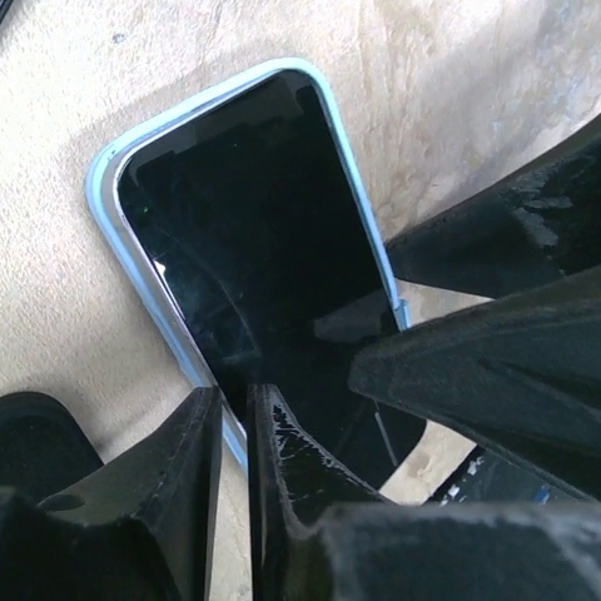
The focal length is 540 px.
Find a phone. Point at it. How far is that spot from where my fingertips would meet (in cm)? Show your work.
Where the fingertips would meet: at (236, 396), depth ≈ 14.8 cm
Phone: at (228, 199), depth ≈ 14.7 cm
Forward = object depth - fingertip depth = 14.7 - 14.8 = -0.1 cm
Right of the fingertips ≈ -0.2 cm
Down from the fingertips ≈ -5.4 cm
Straight-line distance = sqrt(forward^2 + right^2 + down^2) = sqrt((-0.1)^2 + (-0.2)^2 + (-5.4)^2) = 5.4 cm
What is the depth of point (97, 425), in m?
0.154
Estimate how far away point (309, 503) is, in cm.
7.1
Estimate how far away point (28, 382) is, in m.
0.141
